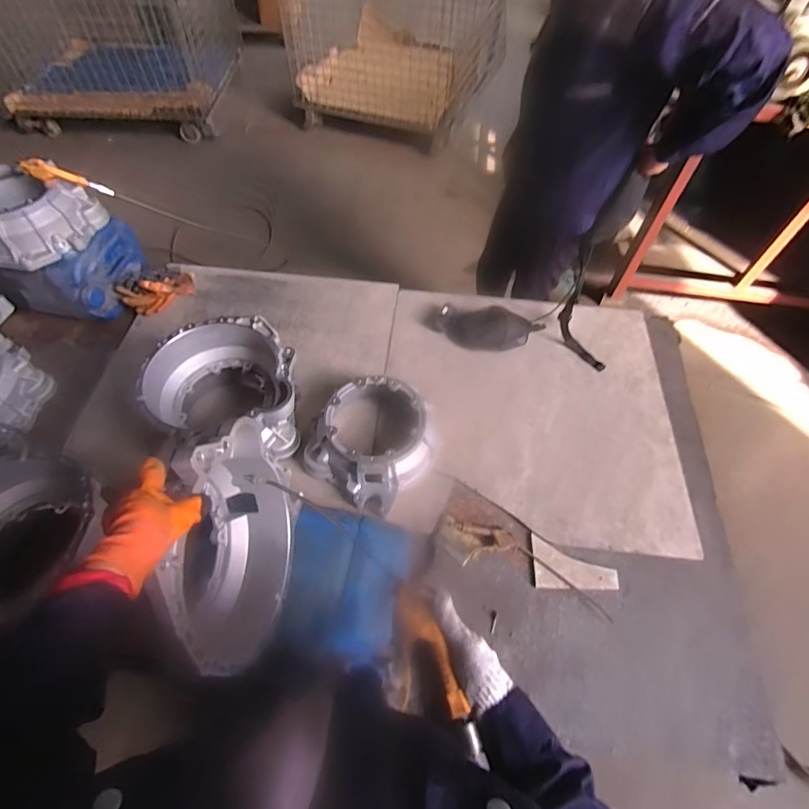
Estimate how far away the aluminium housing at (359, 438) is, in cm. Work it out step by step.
Opposite edges: (412, 388), (336, 490)
Physical size ~ 32.5 cm
Size in the image = sqrt((412 - 336)**2 + (490 - 388)**2) = 127 px
Focal length ~ 450 px
Distance from the camera = focal length * physical size / size in the image = 450 * 32.5 / 127 = 115.2 cm
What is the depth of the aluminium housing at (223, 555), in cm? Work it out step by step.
Opposite edges: (249, 417), (208, 677)
Physical size ~ 40.0 cm
Size in the image = sqrt((249 - 208)**2 + (677 - 417)**2) = 263 px
Distance from the camera = focal length * physical size / size in the image = 450 * 40.0 / 263 = 68.4 cm
